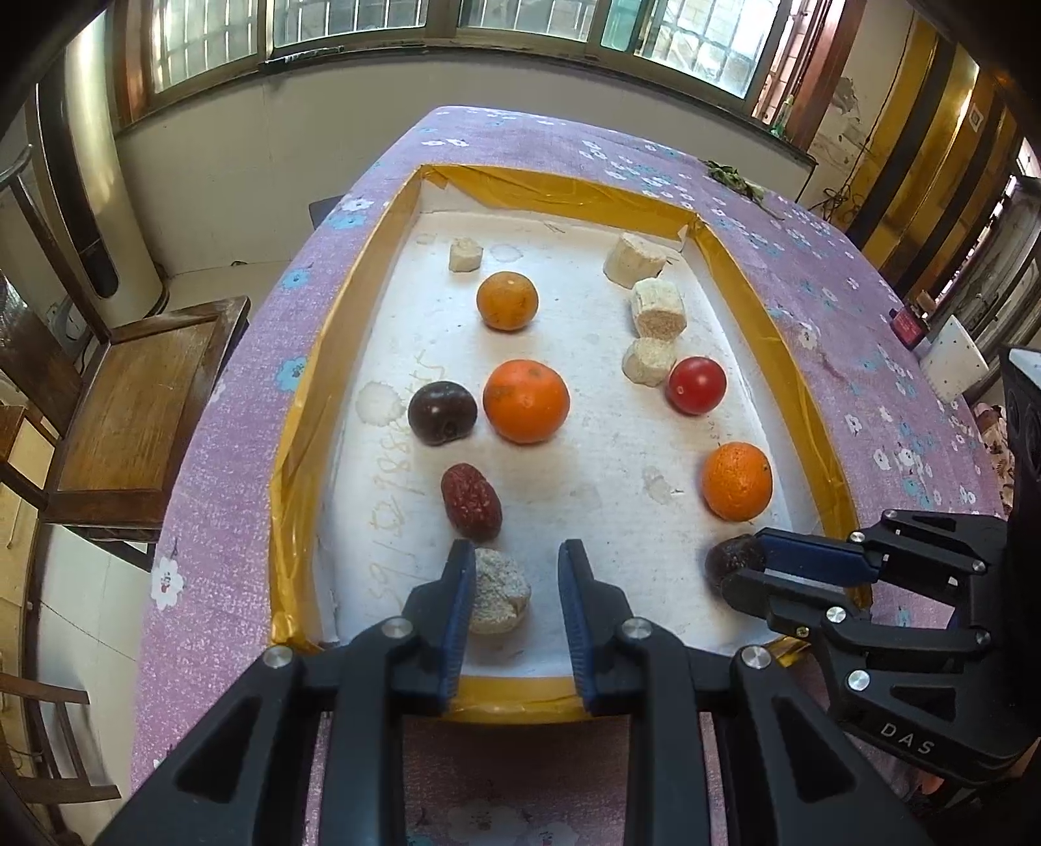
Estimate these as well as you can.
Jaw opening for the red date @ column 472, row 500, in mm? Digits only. 19
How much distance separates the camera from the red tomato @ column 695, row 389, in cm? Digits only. 18.0
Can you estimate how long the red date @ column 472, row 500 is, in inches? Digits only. 1.2
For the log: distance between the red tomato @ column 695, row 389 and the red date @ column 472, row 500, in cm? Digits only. 12.0
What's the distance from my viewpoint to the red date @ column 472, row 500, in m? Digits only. 0.139
